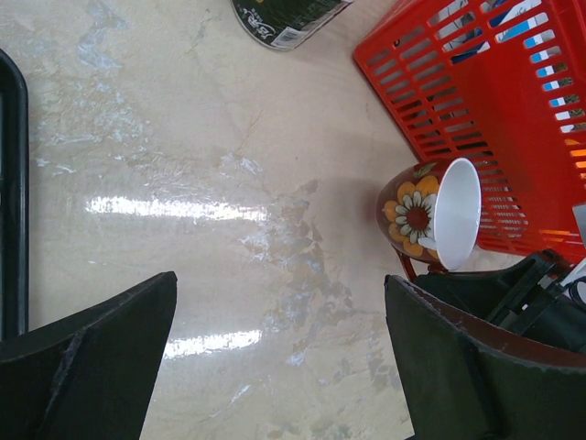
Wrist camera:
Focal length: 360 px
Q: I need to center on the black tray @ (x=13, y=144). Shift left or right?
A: Left
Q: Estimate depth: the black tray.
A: 24.4 cm
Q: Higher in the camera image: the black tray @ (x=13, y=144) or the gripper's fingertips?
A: The black tray @ (x=13, y=144)
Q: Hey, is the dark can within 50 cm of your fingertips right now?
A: Yes
